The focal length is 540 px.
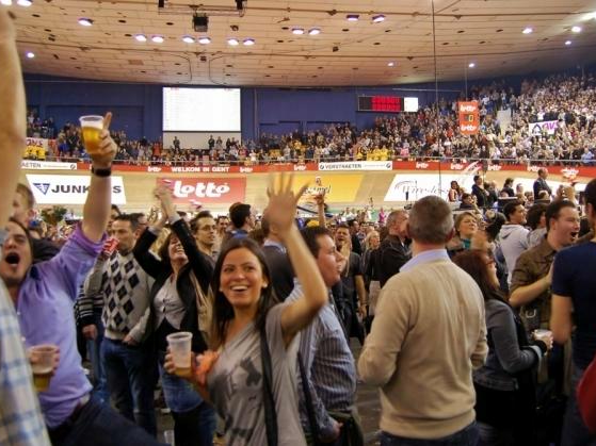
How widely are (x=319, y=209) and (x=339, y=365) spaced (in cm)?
207

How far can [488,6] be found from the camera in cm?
1626

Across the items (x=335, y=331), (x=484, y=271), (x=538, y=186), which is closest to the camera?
(x=335, y=331)

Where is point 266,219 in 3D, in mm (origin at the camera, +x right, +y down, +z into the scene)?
(-200, -20, 3343)

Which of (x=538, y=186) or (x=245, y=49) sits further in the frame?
(x=245, y=49)

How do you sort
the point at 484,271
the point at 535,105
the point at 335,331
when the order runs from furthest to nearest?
the point at 535,105 → the point at 484,271 → the point at 335,331

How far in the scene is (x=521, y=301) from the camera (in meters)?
3.22

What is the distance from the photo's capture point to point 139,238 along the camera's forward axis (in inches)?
136

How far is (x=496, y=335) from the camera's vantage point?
258 centimetres

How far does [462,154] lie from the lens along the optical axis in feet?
69.9

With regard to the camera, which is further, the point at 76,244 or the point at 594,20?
the point at 594,20

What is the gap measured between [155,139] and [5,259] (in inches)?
1031

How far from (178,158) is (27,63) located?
24.4 ft

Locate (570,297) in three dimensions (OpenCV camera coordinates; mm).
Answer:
(1205, 330, 2412)

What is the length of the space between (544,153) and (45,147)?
18.9 metres

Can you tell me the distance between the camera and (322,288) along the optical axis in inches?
65.9

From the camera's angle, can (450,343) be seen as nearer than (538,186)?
Yes

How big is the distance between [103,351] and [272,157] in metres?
19.5

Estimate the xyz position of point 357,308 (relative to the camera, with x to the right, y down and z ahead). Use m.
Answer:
(0.73, 1.05, 6.64)

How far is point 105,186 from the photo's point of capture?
78.0 inches

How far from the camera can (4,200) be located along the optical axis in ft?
3.84

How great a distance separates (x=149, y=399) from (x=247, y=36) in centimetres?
1709

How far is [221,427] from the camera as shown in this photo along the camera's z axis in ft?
12.6
